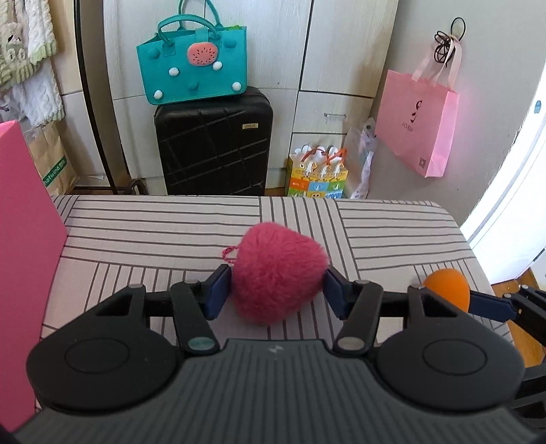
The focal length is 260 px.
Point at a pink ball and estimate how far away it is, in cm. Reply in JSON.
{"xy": [279, 267], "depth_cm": 13.8}
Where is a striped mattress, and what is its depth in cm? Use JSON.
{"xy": [154, 241], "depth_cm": 18.1}
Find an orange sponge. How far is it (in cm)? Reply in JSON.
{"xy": [448, 282], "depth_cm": 14.3}
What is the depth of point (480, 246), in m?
0.643
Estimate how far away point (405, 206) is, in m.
0.251
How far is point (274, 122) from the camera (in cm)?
97.5
